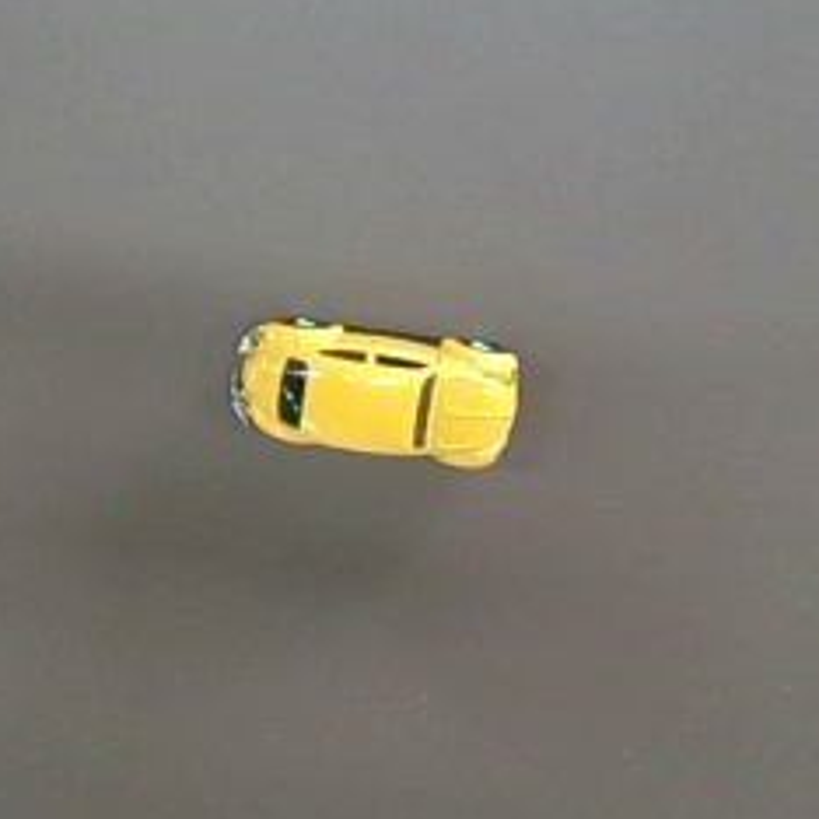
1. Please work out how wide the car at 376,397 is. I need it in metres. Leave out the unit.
0.045
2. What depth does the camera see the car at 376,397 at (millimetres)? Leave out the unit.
505
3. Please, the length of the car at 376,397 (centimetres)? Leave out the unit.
10.8
